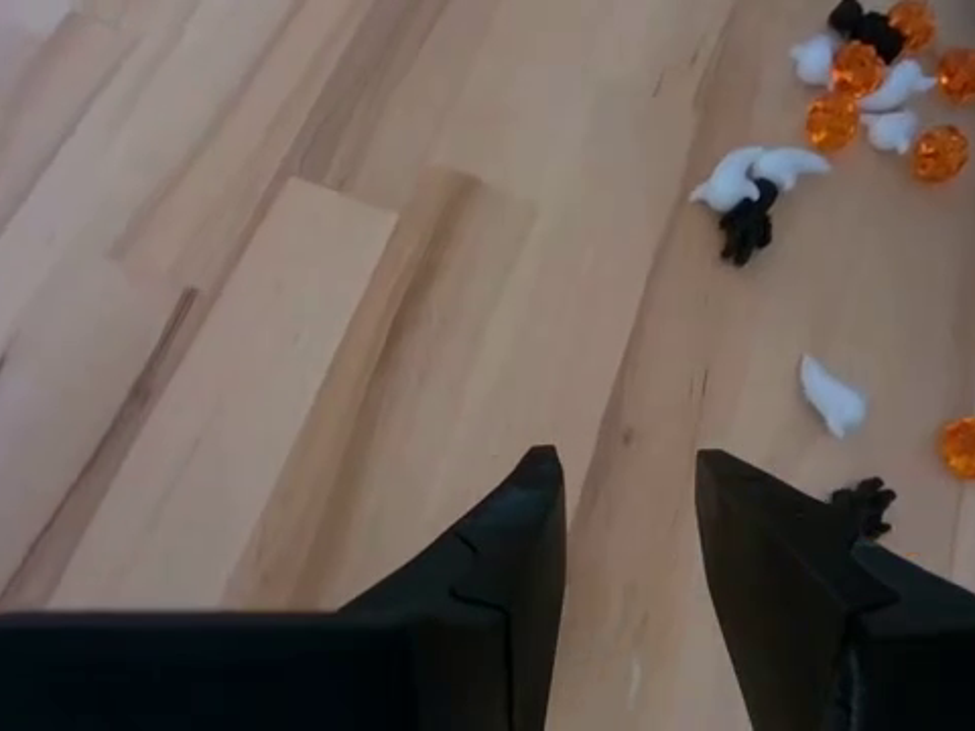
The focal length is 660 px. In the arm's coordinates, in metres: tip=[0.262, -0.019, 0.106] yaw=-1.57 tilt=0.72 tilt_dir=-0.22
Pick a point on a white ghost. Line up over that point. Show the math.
White ghost: pixel (835, 399)
Going straight down, the gripper lands at: (553, 546)
Error right in the image ≈ 0.101 m
Error up in the image ≈ 0.052 m
Image right, in the arm's axes = (cos(yaw), sin(yaw)) = (cos(-1.57), sin(-1.57)) = (0.001, -1.000)
Image up, in the arm's axes = (-sin(yaw), cos(yaw)) = (1.000, 0.001)
Move = error right · image right + error up · image up = 0.101 · (0.001, -1.000) + 0.052 · (1.000, 0.001) = (0.052, -0.101) m
Target = tip + move = (0.262, -0.019) + (0.052, -0.101) = (0.314, -0.120) m
Distance to move = √(0.052² + (-0.101)²) = 0.114 m
Lined up before moving (within 0.02 m)? 0.114 ≥ 0.02, so no
